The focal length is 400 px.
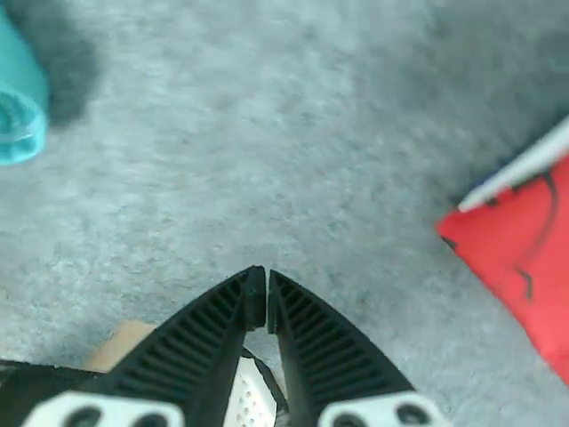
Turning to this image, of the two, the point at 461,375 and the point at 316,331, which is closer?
the point at 316,331

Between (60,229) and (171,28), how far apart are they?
0.129m

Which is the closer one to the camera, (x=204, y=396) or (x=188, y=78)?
(x=204, y=396)

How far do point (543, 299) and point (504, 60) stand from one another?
0.370 ft

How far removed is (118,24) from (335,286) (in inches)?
6.69

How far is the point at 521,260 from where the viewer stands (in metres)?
0.185

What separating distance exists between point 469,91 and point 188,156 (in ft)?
0.441

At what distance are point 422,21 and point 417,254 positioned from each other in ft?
0.378

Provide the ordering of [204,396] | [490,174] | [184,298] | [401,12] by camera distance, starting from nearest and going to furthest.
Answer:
1. [204,396]
2. [401,12]
3. [490,174]
4. [184,298]

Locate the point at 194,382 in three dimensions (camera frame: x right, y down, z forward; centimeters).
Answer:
(-2.1, 3.5, 8.4)

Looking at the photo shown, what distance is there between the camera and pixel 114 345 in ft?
0.864

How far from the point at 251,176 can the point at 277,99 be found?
41mm

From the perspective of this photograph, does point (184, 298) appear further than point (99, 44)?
Yes

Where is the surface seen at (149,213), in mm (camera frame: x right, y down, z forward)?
(-77, -1, 217)

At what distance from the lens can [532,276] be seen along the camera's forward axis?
0.616ft

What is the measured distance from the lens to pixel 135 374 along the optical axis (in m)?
0.083

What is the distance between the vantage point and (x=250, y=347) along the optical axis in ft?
0.876

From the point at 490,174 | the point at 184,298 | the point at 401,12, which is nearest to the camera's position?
the point at 401,12

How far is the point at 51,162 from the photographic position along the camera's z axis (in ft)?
0.678

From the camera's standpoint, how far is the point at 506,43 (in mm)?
168

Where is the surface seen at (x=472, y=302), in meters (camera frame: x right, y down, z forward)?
(0.103, 0.050, 0.231)

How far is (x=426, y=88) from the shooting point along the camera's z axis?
17.8cm

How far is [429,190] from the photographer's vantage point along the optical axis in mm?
201
